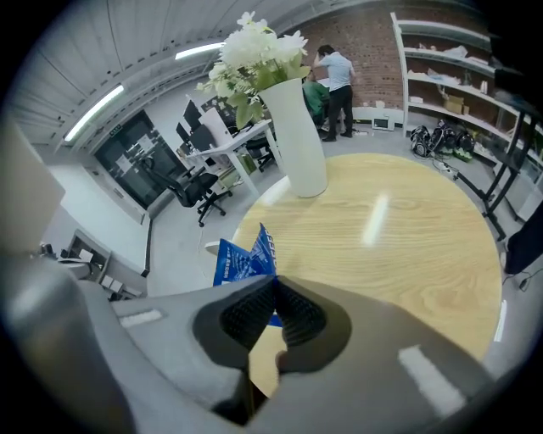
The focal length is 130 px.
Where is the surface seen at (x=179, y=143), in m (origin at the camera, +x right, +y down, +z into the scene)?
(-2.892, -2.137, 3.070)

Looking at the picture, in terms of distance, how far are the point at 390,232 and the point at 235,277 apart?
254 mm

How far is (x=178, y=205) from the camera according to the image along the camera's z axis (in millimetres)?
2681

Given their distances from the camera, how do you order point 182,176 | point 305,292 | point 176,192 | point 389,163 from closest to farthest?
point 305,292
point 389,163
point 176,192
point 182,176

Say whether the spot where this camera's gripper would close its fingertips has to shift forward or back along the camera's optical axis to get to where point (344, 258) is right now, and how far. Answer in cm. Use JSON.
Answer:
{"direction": "forward", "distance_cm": 8.2}

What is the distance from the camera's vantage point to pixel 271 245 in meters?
0.127

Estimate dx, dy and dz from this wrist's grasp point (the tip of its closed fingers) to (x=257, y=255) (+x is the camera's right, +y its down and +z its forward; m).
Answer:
(-0.011, -0.010, 0.022)

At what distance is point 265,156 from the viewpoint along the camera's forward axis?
7.005ft

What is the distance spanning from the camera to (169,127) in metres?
2.670

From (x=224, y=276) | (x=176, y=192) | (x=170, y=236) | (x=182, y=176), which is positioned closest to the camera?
(x=224, y=276)

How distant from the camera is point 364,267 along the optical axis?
0.546ft

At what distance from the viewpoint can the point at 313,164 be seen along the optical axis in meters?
0.246

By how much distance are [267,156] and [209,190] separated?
108.9 cm

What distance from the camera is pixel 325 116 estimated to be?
1847mm

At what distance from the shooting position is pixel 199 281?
1106 millimetres

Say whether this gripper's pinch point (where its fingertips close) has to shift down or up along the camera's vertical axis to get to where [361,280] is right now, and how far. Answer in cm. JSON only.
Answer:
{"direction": "down", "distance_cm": 4.6}

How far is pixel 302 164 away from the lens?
0.248 m

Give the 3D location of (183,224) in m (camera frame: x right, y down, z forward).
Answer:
(-1.596, 0.178, 1.967)

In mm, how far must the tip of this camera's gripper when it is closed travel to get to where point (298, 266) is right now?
121

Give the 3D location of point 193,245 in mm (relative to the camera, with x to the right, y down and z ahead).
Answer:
(-1064, 413, 1497)

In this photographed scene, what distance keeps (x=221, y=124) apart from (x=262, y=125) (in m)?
0.408

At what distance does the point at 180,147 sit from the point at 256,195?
2225 millimetres

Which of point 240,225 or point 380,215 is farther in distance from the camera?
point 240,225

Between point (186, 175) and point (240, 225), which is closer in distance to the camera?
point (240, 225)

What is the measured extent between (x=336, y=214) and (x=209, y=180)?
162.5 cm

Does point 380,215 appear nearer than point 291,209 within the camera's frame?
Yes

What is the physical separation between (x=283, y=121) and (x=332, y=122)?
2281 mm
